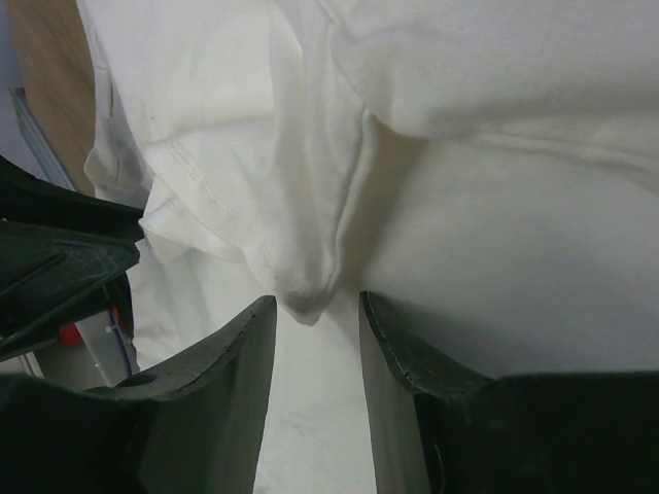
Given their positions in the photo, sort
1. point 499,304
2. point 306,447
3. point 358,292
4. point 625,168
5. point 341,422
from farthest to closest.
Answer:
point 306,447
point 341,422
point 358,292
point 499,304
point 625,168

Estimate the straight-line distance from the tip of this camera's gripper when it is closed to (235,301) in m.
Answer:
0.093

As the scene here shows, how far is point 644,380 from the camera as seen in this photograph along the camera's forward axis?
0.033 m

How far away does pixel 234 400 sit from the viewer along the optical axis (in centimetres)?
8.4

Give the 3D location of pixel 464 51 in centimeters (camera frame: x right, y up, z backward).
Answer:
(2.5, 3.7, -7.5)

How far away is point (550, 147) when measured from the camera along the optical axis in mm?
82

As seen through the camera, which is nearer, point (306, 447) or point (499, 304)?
point (499, 304)

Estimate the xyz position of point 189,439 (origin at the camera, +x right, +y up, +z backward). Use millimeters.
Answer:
(-21, -28, -60)

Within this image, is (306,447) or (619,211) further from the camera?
(306,447)

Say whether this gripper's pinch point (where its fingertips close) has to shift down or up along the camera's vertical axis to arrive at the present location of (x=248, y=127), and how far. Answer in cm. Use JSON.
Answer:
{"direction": "up", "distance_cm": 6.0}

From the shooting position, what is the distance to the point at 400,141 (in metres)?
0.109

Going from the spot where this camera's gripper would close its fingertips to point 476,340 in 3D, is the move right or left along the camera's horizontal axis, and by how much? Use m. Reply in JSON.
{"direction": "right", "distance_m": 0.046}

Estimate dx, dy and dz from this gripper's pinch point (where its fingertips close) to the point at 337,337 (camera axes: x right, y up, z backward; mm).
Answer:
(7, -16, -17)

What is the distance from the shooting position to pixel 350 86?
90mm

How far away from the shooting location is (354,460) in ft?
0.634

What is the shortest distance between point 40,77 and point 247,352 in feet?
1.463

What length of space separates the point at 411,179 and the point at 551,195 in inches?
1.43

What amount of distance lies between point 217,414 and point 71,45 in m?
0.334

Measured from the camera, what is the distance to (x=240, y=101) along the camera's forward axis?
0.152 meters

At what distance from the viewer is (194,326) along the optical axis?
296mm

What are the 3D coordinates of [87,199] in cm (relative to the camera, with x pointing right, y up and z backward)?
(-15.2, 3.2, -25.1)

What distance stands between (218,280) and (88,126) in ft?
0.681

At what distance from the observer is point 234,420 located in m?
0.084

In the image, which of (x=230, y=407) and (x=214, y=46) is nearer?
(x=230, y=407)

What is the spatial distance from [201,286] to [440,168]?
0.640ft

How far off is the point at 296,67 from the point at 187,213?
83 mm

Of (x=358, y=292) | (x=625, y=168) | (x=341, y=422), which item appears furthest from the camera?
(x=341, y=422)
